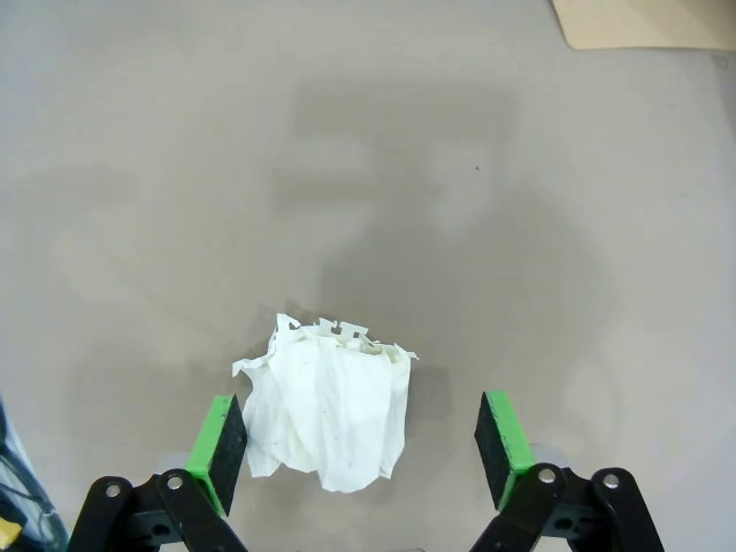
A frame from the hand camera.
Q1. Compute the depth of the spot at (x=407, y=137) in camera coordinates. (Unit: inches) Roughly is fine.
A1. Approx. 6 in

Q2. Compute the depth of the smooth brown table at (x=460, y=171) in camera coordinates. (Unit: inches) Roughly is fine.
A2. Approx. 6 in

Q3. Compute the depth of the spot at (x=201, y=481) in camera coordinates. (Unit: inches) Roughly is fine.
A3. Approx. 4 in

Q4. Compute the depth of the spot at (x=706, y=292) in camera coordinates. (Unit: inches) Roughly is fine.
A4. Approx. 6 in

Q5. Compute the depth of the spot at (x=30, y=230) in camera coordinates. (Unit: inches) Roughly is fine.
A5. Approx. 6 in

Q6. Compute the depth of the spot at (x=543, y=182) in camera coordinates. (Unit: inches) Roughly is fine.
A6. Approx. 6 in

